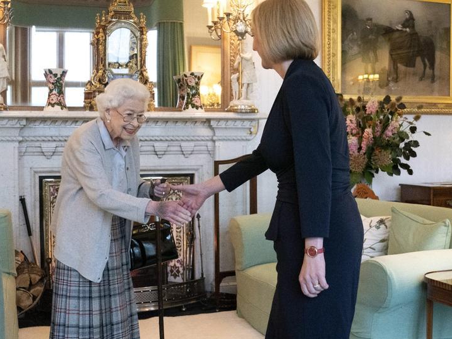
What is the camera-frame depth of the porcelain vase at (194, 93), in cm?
535.5
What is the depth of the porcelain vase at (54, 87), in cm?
503.9
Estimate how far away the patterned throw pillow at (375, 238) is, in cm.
381.8
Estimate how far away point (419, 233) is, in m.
3.45
